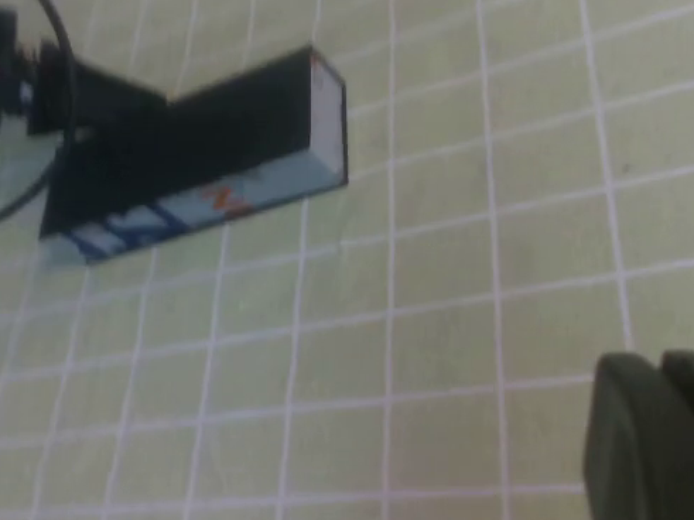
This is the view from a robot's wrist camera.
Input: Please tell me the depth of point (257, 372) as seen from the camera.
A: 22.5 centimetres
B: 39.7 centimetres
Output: B
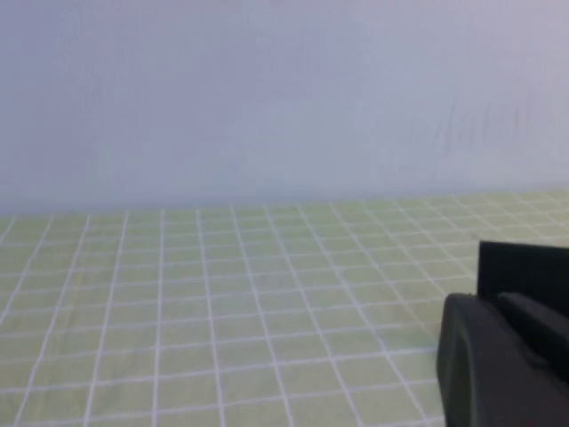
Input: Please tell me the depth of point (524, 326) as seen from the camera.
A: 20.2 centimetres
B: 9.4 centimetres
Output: B
